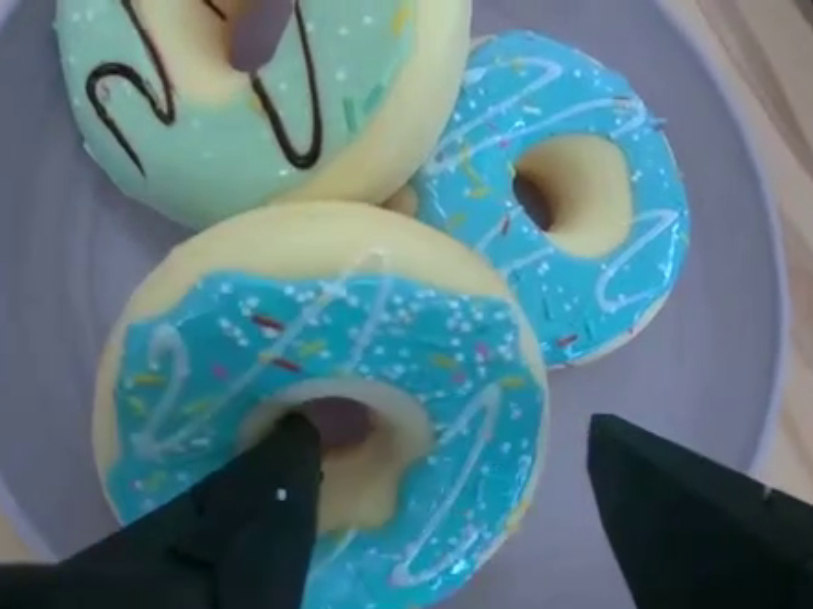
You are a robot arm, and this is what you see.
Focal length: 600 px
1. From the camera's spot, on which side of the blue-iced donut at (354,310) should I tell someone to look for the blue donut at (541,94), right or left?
Right.
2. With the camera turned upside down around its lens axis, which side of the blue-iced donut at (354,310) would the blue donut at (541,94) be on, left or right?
Left.
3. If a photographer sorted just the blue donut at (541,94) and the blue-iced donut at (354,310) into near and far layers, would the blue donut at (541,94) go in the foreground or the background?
The background.
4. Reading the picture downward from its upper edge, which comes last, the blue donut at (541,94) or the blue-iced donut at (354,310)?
The blue-iced donut.
